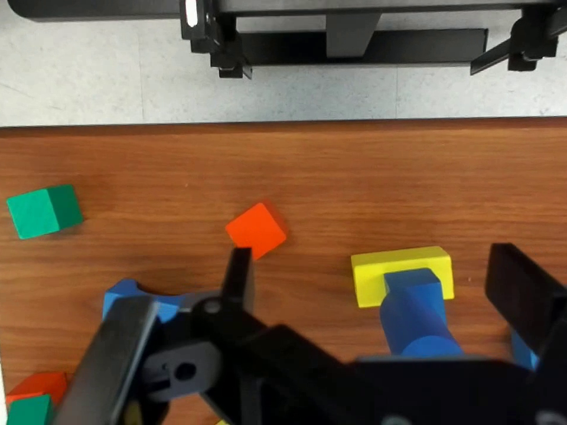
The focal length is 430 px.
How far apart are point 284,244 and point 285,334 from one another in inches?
8.44

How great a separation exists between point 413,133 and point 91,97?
99.1cm

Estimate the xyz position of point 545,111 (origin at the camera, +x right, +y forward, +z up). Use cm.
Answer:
(59.3, 96.1, 22.8)

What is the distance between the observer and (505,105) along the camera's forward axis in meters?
0.969

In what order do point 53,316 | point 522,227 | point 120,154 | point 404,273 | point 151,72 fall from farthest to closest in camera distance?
1. point 151,72
2. point 53,316
3. point 120,154
4. point 522,227
5. point 404,273

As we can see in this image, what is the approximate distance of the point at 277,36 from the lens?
1.006 m

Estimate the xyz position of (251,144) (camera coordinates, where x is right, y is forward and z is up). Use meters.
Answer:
(-0.022, 0.300, 0.047)

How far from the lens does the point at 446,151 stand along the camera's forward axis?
11.23 inches

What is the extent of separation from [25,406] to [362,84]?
2.907 ft

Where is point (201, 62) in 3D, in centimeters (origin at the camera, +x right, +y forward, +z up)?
(-19.4, 103.3, 35.4)

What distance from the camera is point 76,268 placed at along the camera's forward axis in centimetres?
33.1

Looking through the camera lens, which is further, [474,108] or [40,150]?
[474,108]

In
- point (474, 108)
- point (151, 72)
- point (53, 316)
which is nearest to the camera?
point (53, 316)

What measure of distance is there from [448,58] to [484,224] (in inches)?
31.46

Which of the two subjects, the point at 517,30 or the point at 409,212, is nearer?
the point at 409,212

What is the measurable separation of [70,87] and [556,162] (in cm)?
109.5

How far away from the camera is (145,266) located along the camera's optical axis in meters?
0.324

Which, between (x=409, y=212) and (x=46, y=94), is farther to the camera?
(x=46, y=94)

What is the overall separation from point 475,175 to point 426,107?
0.763 m

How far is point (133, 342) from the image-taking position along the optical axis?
99mm

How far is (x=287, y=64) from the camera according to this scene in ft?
3.303

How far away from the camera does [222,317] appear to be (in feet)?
0.361

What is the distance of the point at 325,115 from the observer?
3.339 feet
